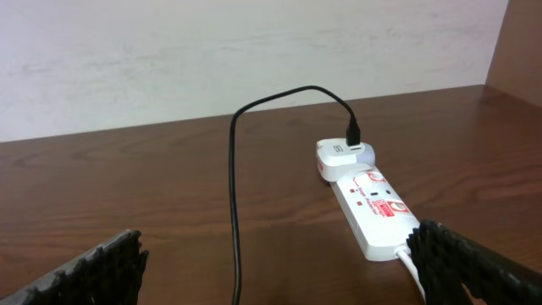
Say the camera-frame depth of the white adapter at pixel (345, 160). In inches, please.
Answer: Around 13.1 in.
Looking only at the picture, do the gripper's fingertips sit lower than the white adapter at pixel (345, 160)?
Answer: Yes.
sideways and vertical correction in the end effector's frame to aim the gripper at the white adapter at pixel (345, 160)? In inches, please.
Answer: Right: 3.6 in / down: 3.1 in.
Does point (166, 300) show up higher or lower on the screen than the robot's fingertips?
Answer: Lower.
